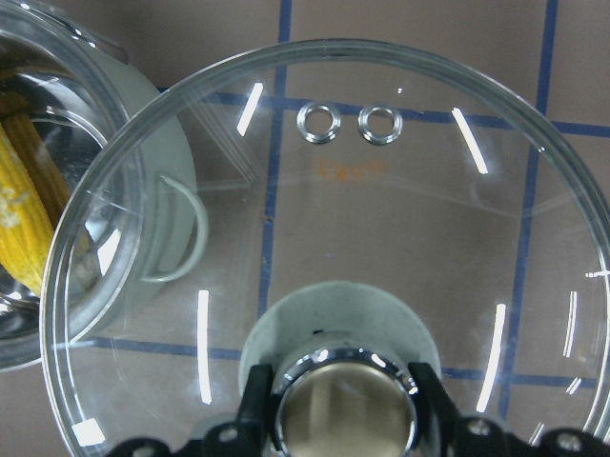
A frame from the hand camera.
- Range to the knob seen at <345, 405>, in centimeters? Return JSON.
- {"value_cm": 13.2}
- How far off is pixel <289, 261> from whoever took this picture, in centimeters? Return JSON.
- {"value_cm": 43.4}
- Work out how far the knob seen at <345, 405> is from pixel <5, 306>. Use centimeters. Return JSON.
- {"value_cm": 35.0}
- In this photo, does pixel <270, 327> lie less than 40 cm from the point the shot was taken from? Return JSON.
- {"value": true}
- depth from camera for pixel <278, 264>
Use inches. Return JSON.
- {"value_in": 17.0}
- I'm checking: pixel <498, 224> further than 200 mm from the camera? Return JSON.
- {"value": true}
